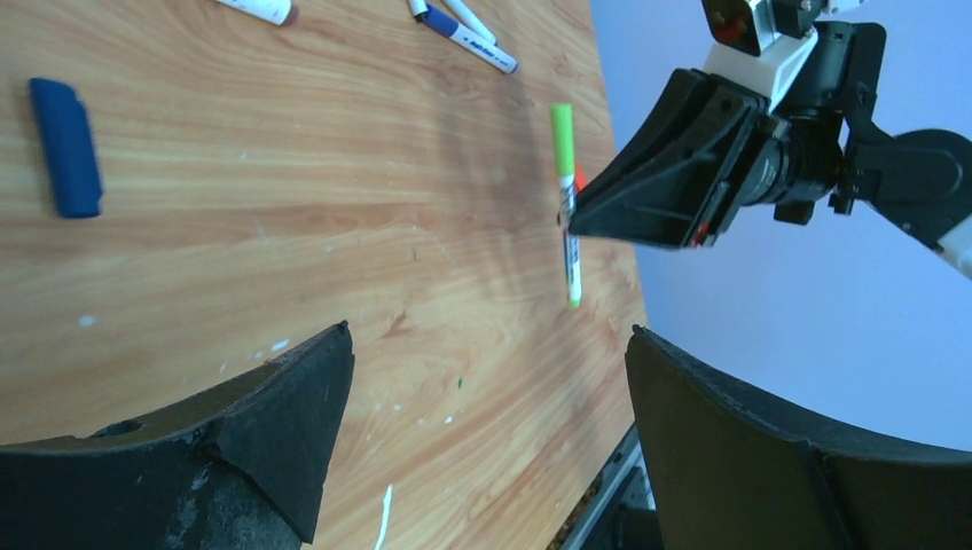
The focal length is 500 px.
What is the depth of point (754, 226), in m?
0.680
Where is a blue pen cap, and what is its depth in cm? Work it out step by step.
Pixel: (59, 111)
Edges: (53, 81), (84, 217)
Span in pixels = √((84 - 53)² + (217 - 81)²) = 139 px
Actual span ≈ 4.2 cm
Depth = focal length × actual span / span in pixels = 500 × 4.2 / 139 = 15.1 cm
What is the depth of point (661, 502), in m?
0.118
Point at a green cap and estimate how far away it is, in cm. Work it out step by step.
Pixel: (562, 114)
Edges: (560, 103), (565, 175)
Span in pixels = √((565 - 560)² + (175 - 103)²) = 72 px
Actual span ≈ 4.6 cm
Depth = focal length × actual span / span in pixels = 500 × 4.6 / 72 = 31.9 cm
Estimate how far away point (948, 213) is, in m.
0.300
